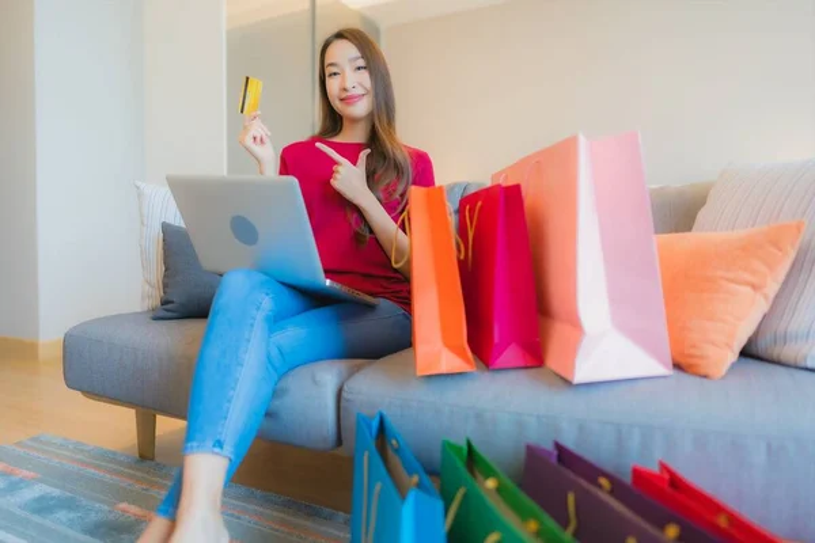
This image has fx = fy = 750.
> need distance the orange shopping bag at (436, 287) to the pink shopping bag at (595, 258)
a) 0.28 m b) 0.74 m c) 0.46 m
a
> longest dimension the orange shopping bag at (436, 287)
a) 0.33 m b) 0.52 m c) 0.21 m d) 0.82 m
a
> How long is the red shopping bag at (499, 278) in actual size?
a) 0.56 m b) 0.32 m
b
